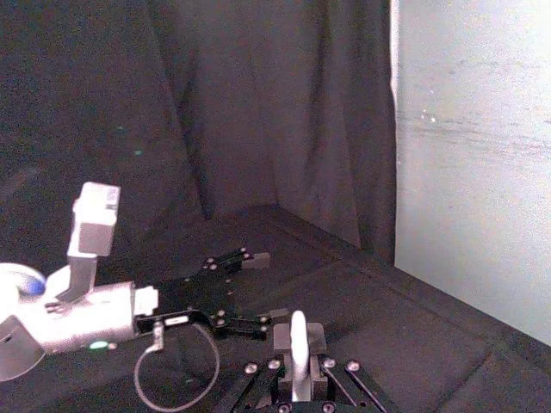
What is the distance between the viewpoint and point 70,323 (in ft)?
1.000

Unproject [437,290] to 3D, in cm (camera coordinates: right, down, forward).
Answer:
(24.0, 12.3, 49.7)

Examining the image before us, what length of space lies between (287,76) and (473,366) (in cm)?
64.6

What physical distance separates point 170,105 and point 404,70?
0.527 metres

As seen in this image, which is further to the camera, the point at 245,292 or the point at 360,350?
the point at 245,292

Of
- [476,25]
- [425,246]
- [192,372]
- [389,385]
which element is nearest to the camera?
[389,385]

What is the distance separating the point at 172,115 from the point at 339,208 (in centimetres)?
48.4

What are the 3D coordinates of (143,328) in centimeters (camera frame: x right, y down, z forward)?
(-13.3, 12.2, 33.9)

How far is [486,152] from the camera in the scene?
2.216ft

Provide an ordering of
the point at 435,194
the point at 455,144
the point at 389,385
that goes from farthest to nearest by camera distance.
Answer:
the point at 435,194 > the point at 455,144 > the point at 389,385

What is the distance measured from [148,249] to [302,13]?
1.999 feet

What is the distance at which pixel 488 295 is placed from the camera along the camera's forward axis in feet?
2.514

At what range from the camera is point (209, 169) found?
0.796 m

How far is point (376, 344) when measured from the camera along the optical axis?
1.392ft

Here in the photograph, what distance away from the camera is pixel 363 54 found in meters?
0.761

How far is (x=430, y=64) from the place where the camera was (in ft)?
2.353

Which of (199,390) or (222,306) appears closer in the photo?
(222,306)

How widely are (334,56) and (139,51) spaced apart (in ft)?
1.358

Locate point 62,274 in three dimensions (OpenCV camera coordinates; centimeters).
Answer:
(-18.2, 5.8, 28.8)

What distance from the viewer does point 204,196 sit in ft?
2.672

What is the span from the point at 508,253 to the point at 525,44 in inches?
15.75

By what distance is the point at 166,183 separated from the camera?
75.8cm

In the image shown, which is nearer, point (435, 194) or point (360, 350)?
point (360, 350)
